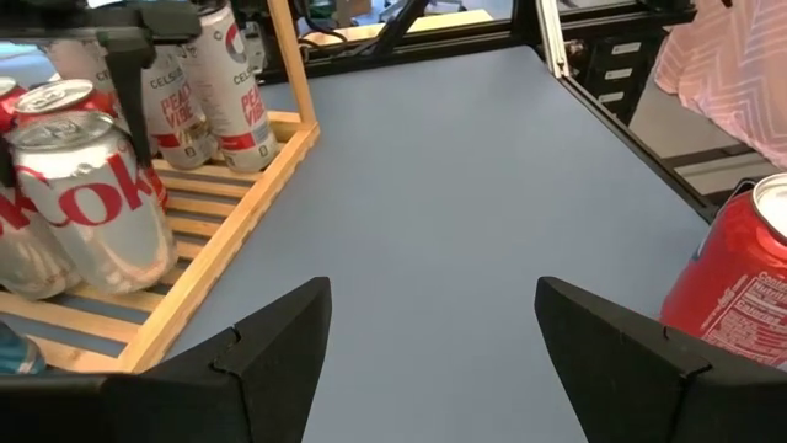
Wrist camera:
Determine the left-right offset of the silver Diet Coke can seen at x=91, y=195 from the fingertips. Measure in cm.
19.9 centimetres left
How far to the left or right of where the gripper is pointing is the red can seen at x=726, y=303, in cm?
15.6 centimetres right
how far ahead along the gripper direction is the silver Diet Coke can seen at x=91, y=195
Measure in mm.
137 millimetres
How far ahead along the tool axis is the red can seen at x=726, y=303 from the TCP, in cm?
7.8 centimetres
